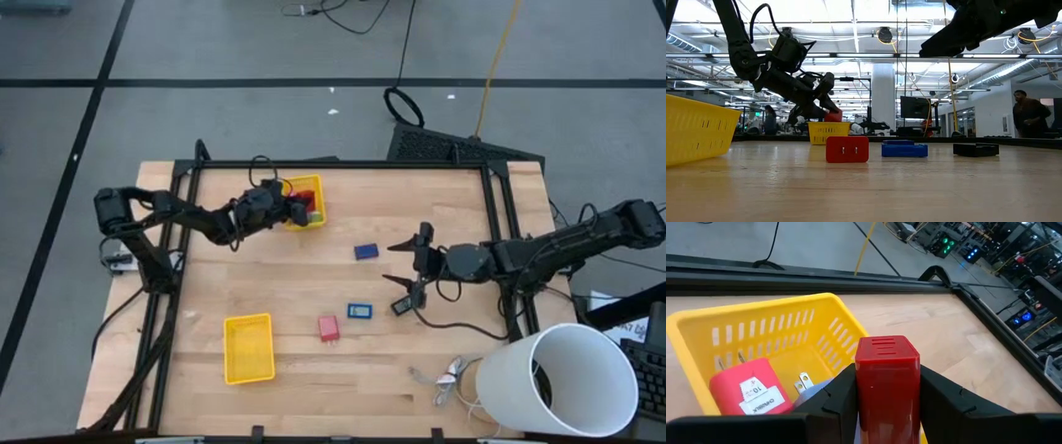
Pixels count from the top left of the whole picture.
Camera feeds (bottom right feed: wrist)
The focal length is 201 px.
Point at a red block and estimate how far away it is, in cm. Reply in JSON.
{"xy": [887, 373], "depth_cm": 8.2}
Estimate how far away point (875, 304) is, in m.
0.311
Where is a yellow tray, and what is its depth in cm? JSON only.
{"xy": [741, 323], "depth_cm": 13.3}
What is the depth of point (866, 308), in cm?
29.1
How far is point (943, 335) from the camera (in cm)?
36.2
